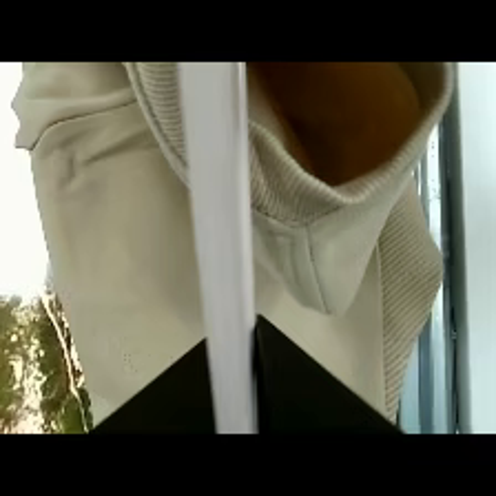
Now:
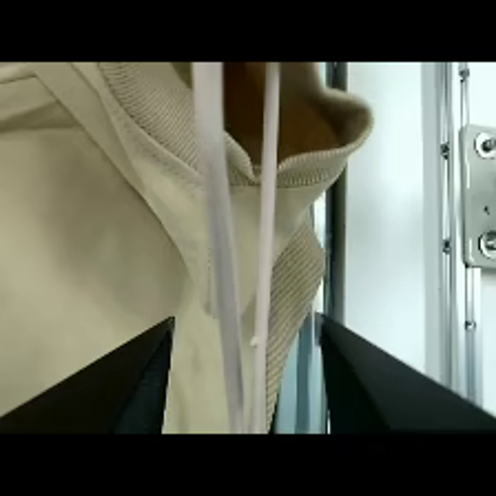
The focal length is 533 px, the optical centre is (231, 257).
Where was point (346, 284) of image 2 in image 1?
[468, 289]
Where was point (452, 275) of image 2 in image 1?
out of view
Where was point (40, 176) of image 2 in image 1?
[152, 193]
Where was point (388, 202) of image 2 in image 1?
out of view
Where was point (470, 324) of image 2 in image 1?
out of view
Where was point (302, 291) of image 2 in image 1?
[418, 297]
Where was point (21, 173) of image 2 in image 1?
[134, 192]
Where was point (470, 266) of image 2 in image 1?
out of view
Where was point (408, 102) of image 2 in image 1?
out of view
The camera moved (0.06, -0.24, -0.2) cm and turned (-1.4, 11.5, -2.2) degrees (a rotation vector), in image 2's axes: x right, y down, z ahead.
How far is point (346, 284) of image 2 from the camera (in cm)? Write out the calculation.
Match in image 1: (468, 289)
Lens distortion: small
With the camera's turn undone = (468, 289) rotated by (1.4, -11.5, 2.2) degrees = (348, 281)
Parallax in y = 281 − 284 = -3 px, too small to triangulate
Estimated depth ≈ 34.0 cm
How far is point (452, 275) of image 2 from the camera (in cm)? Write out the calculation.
Match in image 1: out of view, so can't triangulate
Estimated depth ≈ 35.2 cm
